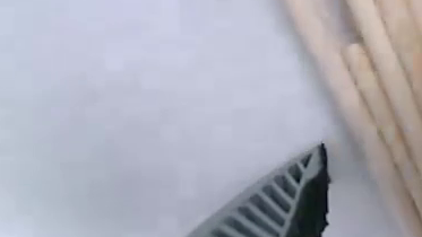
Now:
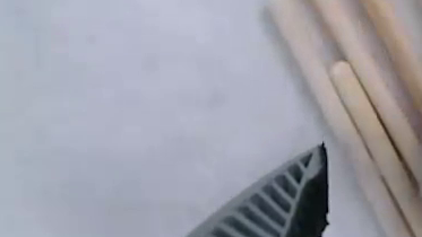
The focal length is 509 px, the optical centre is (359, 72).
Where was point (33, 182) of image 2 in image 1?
out of view
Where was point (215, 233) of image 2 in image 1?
on the gripper
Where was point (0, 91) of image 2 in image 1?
out of view
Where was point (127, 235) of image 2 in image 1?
out of view
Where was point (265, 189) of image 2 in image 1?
on the gripper
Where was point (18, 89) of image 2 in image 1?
out of view
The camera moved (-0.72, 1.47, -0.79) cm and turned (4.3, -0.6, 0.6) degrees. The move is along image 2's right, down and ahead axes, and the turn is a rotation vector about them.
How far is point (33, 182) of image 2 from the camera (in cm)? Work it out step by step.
Match in image 1: out of view, so can't triangulate
Depth ≈ 13.1 cm
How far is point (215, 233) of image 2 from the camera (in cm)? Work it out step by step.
Match in image 1: it moves with the camera, so can't triangulate
Depth ≈ 9.6 cm
